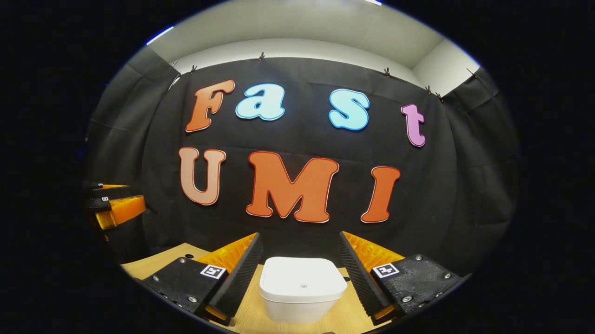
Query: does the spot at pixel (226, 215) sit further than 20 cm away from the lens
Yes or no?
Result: yes
